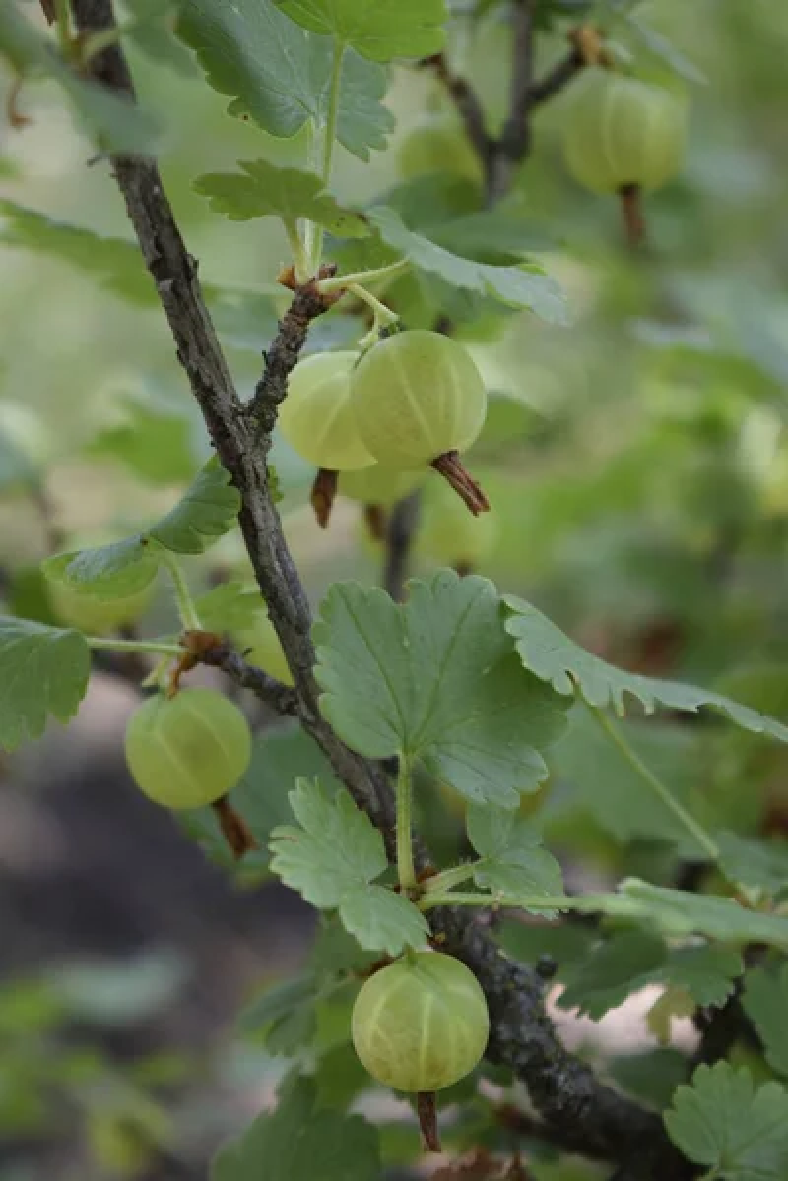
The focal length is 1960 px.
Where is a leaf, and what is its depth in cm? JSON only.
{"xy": [434, 685], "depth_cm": 19.7}
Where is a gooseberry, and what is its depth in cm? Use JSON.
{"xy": [420, 406], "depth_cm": 18.9}
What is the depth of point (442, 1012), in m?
0.182
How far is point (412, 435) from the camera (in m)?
0.193
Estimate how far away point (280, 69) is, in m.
0.199
